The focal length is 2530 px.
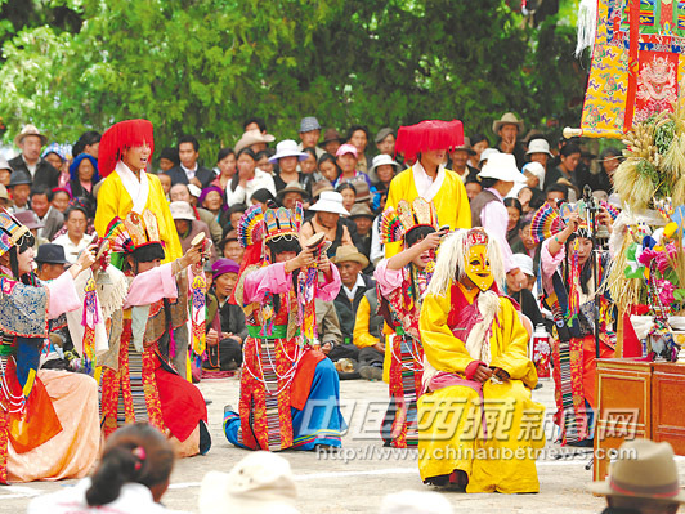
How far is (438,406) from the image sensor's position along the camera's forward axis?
14379 millimetres

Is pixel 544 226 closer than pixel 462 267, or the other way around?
pixel 462 267

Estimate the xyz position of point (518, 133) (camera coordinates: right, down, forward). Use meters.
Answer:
(2.01, -1.41, 28.92)

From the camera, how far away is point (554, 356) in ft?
60.0

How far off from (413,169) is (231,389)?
17.2 feet

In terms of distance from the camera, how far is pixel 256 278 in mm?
17356

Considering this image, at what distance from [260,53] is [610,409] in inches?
652

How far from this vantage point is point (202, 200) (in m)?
27.0

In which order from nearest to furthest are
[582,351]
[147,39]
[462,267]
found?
[462,267] → [582,351] → [147,39]

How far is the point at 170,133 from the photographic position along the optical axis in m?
30.7

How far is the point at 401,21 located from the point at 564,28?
2109mm

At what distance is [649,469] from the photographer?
7.66 meters

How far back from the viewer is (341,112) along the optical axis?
32288mm

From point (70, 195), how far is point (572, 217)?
397 inches

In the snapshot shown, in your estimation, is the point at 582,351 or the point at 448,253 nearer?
the point at 448,253

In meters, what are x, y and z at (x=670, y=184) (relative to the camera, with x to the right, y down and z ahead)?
(1.88, -0.41, 14.51)

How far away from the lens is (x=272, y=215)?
694 inches

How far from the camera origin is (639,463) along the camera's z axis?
772cm

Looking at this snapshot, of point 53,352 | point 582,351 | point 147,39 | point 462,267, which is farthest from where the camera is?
point 147,39

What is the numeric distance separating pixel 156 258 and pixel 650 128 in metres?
3.94

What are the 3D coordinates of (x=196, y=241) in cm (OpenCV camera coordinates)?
(-94, -10, 1625)

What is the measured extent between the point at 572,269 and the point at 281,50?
46.7 feet
